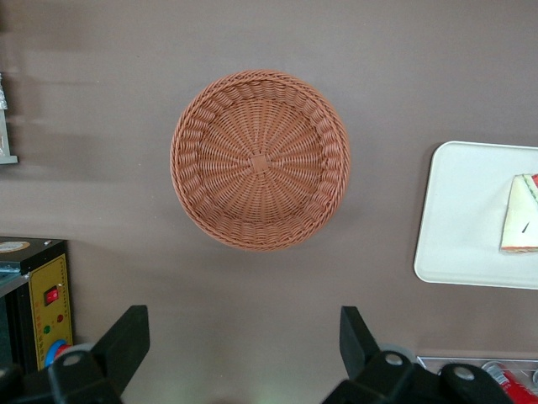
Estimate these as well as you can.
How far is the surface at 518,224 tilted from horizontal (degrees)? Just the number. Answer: 72
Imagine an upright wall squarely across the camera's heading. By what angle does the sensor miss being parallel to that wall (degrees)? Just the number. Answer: 80
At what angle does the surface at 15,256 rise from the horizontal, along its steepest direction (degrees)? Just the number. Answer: 89
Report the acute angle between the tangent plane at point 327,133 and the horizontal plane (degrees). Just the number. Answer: 58
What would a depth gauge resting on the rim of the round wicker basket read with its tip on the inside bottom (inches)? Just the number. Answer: 1.8
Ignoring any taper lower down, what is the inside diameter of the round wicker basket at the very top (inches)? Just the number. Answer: 10.9
